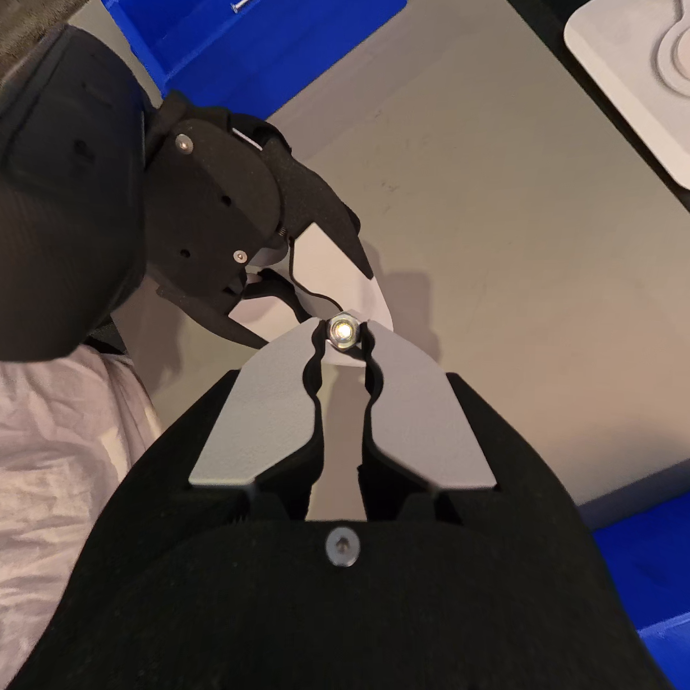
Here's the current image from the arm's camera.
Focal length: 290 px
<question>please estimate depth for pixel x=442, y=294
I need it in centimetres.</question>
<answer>about 30.2 cm</answer>
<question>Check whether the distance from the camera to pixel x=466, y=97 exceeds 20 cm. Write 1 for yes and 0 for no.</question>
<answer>1</answer>
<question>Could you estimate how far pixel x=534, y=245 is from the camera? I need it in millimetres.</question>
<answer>about 290 mm</answer>
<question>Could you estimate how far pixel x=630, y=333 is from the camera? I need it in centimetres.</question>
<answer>about 27.2 cm</answer>
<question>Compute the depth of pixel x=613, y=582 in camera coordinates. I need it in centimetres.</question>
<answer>about 20.8 cm</answer>
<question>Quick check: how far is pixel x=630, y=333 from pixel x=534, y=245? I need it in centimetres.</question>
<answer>about 11.9 cm</answer>
